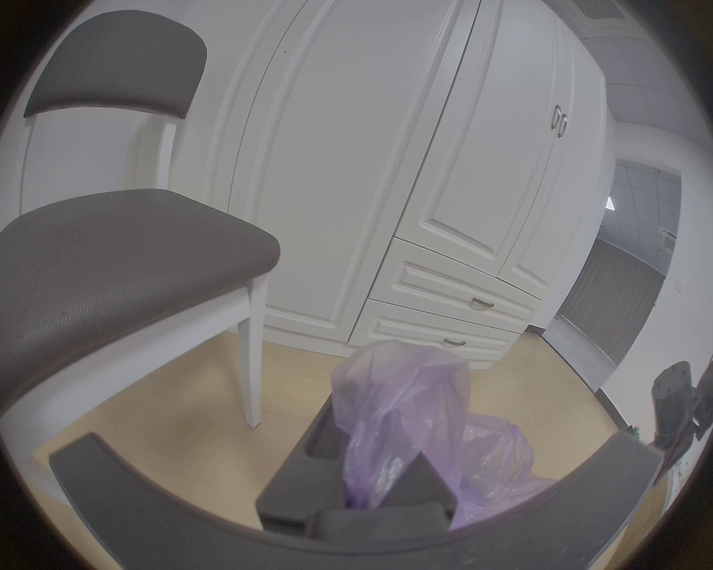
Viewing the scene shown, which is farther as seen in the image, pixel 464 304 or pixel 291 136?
pixel 464 304

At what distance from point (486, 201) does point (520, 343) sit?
1.51 m

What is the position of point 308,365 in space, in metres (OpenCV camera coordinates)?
(-0.152, 0.254, 0.581)

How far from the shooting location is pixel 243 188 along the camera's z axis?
0.37m

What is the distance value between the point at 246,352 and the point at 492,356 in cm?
99.3

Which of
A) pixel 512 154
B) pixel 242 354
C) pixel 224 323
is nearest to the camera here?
pixel 224 323

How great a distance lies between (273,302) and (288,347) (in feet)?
0.61

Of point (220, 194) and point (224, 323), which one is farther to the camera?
point (220, 194)

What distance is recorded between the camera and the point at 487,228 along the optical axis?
47.0 cm

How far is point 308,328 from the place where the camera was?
568mm

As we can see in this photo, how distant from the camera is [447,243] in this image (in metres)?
0.48

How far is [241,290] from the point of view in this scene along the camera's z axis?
0.18 m

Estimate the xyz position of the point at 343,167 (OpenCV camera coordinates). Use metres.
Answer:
(-0.028, -0.255, 0.372)

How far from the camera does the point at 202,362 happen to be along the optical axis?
0.43 metres

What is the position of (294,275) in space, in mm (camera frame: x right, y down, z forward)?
(-159, -26, 483)

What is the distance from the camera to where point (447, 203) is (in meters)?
0.43

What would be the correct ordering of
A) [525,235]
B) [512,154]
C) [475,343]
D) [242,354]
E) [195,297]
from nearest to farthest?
[195,297], [242,354], [512,154], [525,235], [475,343]

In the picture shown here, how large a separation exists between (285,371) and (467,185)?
719 mm

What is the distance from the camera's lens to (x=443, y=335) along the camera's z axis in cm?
64.6

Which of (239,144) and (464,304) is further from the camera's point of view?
(464,304)

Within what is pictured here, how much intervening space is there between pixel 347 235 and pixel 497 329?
71.7 cm

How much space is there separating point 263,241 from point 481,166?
531 millimetres

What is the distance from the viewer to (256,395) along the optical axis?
0.30 m
